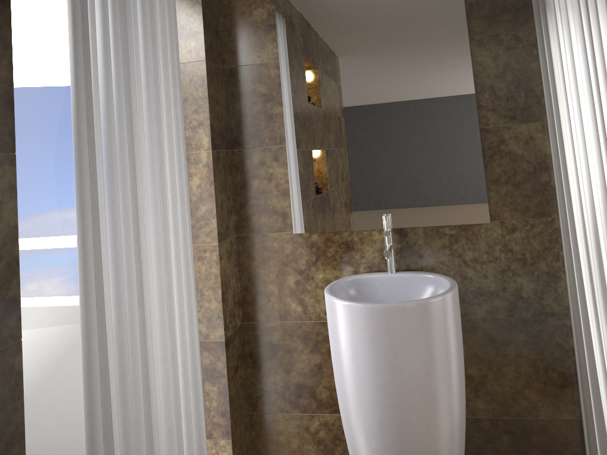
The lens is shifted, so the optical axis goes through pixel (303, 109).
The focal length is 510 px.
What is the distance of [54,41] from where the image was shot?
206cm

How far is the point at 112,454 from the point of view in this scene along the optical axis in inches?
43.9

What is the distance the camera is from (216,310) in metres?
1.94

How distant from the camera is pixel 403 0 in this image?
2065 millimetres

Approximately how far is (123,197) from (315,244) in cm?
100

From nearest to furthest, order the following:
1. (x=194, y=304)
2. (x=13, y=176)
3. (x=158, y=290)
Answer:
(x=13, y=176)
(x=158, y=290)
(x=194, y=304)

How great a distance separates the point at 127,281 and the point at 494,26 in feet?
5.16

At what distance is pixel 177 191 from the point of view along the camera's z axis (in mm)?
1602

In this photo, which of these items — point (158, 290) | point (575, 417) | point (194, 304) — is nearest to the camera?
point (158, 290)

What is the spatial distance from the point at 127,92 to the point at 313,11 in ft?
3.30

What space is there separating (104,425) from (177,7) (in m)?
1.45

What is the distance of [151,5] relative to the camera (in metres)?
1.54

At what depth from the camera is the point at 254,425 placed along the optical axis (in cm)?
208

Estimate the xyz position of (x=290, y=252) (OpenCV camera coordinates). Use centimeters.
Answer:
(-5, 59, 210)

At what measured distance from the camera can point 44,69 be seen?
205cm

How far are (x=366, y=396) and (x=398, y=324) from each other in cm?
25

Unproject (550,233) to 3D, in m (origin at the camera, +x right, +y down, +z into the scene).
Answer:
(0.91, 0.46, 1.90)

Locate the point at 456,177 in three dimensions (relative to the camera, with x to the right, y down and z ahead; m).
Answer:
(0.59, 0.26, 1.97)

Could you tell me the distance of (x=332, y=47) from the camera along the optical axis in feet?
6.94

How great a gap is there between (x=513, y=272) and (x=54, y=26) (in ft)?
6.65

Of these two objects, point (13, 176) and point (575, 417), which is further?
point (575, 417)

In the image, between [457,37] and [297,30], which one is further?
[297,30]

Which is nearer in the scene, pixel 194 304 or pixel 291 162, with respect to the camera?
pixel 194 304
